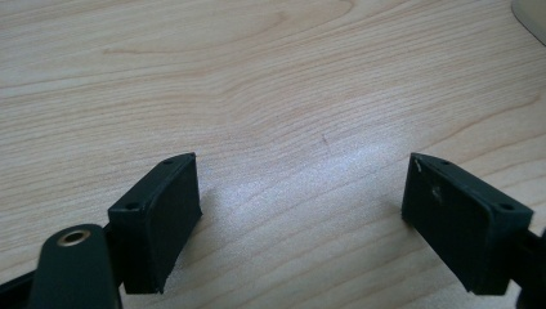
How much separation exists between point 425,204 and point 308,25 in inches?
4.58

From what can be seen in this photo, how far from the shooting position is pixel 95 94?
13.0 cm

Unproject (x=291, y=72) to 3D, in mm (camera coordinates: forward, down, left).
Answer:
(137, -40, -9)

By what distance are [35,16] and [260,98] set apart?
142mm

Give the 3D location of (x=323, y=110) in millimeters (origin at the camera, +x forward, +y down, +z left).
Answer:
(127, -20, -23)

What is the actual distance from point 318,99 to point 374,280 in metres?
0.078

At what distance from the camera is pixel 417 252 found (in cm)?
9.7

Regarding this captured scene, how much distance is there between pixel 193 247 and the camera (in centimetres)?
9.8

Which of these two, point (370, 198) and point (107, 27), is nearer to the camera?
point (370, 198)

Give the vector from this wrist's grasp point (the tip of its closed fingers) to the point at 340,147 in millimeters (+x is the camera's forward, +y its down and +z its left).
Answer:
(4, -11, -19)

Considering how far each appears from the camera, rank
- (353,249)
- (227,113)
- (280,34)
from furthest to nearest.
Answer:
1. (280,34)
2. (227,113)
3. (353,249)

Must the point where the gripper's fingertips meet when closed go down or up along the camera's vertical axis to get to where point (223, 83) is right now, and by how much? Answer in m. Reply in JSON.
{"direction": "up", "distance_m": 0.042}

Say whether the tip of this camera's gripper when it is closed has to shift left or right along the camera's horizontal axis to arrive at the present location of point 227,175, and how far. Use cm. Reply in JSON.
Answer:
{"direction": "left", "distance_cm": 2.8}

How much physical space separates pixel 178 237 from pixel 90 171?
61 millimetres

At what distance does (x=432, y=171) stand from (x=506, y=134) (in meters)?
0.073

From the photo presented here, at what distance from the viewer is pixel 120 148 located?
0.382 feet

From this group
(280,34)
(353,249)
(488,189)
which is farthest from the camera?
(280,34)

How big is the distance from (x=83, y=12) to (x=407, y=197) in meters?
0.193

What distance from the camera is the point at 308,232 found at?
0.100 metres

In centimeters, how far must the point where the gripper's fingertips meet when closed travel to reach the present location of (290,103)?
3.4

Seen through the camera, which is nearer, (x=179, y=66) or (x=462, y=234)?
(x=462, y=234)

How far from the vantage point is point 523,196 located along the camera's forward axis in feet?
0.351

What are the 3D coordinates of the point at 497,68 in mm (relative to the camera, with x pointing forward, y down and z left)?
(139, -43, -113)

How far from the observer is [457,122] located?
12.3 cm

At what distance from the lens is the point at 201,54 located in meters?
0.143

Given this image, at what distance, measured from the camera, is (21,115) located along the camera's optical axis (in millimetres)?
124

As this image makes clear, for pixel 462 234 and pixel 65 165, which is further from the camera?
pixel 65 165
